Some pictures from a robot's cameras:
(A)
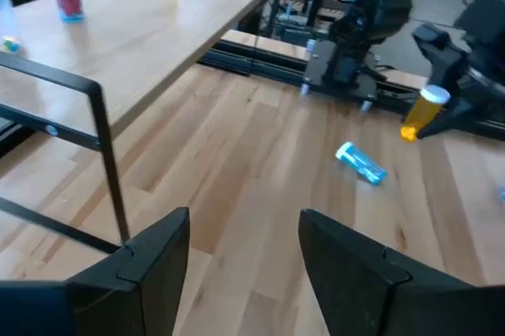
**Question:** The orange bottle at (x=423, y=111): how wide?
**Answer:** About 0.9 inches.

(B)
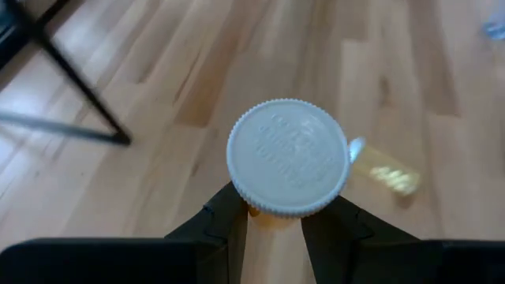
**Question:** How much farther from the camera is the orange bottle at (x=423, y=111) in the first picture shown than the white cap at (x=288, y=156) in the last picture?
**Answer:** 9.5 inches.

